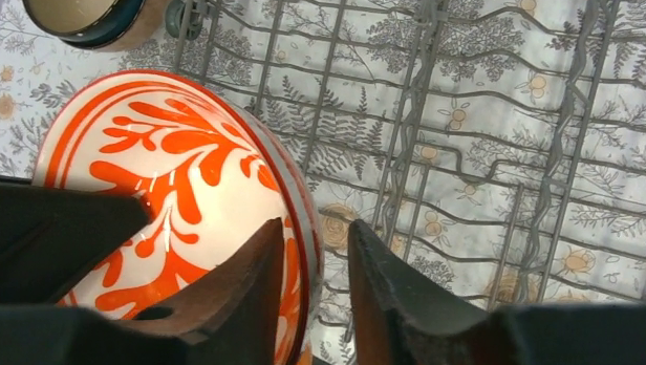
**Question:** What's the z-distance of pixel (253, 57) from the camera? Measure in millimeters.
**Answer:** 412 millimeters

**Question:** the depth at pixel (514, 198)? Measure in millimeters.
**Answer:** 342 millimeters

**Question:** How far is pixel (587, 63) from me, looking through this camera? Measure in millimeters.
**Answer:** 325 millimeters

